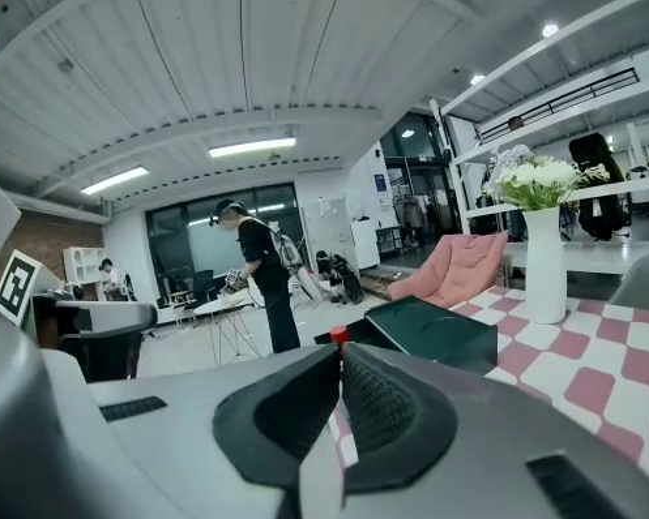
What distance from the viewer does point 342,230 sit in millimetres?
4122

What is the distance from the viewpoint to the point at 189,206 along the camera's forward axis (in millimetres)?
4062

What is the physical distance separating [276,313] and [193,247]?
144.21 inches

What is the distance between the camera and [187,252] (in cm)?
407.2

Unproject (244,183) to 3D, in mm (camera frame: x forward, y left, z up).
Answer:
(4103, 1809, 1690)

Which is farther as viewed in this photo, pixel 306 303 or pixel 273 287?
pixel 306 303

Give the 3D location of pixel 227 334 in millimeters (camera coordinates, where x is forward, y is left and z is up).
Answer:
(2715, 1436, -1115)

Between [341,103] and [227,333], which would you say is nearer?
[341,103]

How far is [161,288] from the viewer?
3906 mm

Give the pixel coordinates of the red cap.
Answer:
[338,335]

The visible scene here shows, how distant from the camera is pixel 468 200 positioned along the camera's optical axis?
5910 millimetres

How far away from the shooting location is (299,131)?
2938mm

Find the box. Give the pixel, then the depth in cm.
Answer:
(435, 330), 30.2 cm

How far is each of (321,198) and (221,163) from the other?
2221 millimetres

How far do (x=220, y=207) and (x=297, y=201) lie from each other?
3211 mm

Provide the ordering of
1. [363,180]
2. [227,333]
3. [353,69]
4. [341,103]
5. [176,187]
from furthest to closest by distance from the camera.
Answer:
[363,180] → [176,187] → [227,333] → [341,103] → [353,69]

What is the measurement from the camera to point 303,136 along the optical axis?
10.314 ft

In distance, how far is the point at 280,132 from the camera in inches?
112.61

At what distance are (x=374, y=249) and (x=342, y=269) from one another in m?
1.450
